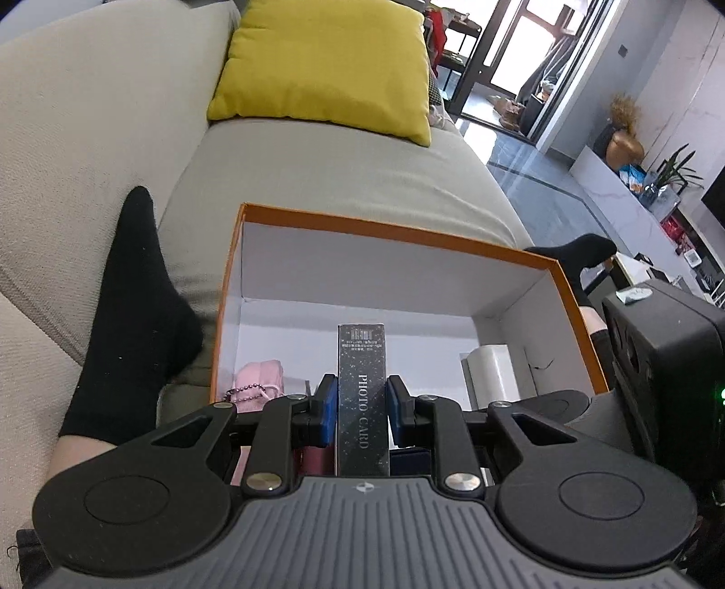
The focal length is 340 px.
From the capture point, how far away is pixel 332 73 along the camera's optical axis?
1.802ft

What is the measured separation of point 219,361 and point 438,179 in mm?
523

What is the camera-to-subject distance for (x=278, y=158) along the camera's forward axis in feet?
1.609

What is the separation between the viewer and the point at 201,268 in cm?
33.4

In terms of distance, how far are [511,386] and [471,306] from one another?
0.101m

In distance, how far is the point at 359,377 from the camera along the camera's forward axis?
14.2cm

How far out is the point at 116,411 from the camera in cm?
19.0

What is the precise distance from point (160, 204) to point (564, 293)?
0.488m

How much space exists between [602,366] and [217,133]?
71.3cm

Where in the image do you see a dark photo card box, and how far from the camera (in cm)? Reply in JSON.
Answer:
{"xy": [363, 399], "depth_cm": 13.7}

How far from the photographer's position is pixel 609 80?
167.9cm

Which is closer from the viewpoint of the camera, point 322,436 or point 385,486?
point 385,486

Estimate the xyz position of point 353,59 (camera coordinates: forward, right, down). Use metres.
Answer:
(0.560, -0.021, -0.498)

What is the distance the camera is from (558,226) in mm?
1647

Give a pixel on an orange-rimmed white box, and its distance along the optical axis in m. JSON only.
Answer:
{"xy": [399, 236], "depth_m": 0.262}

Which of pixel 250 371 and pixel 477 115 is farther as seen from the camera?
pixel 477 115

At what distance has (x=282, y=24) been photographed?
1.736ft

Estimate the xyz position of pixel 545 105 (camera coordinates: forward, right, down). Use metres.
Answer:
(2.202, 1.537, -1.674)

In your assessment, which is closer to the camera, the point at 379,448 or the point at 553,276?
the point at 379,448
